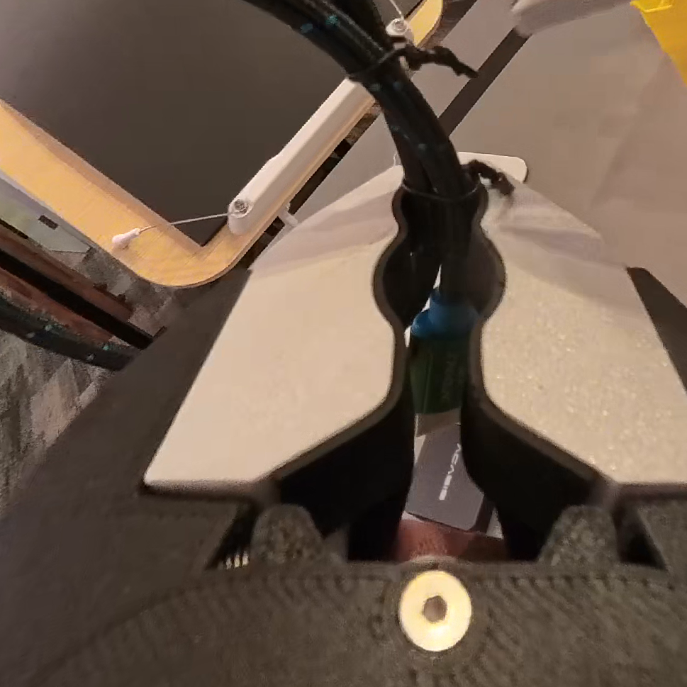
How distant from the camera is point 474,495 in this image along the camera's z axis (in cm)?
36.6

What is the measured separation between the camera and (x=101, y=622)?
0.207 ft

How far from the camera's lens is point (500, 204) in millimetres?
102

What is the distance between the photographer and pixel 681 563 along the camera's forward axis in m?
0.057

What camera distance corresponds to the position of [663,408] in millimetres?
68

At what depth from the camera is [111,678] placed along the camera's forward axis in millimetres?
56

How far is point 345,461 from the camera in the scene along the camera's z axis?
7.3 cm

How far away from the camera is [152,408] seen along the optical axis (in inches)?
3.13

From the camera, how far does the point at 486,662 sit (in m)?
0.052
